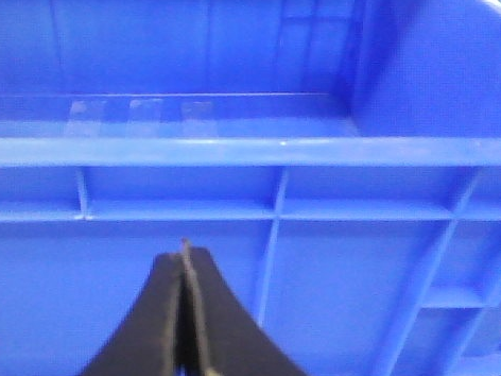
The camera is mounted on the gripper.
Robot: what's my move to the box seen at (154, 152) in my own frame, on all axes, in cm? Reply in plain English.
Estimate: 0.8 cm to the left, 1.1 cm up and 5.8 cm forward.

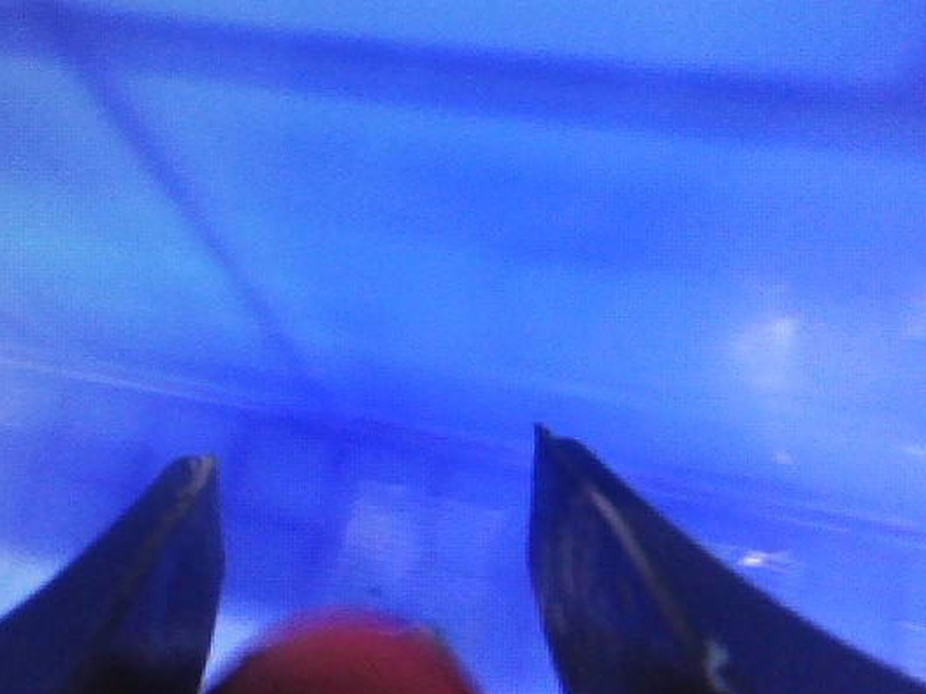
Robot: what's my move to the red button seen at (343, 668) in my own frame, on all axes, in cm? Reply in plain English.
Estimate: 0.4 cm to the left, 1.4 cm down and 1.3 cm back.

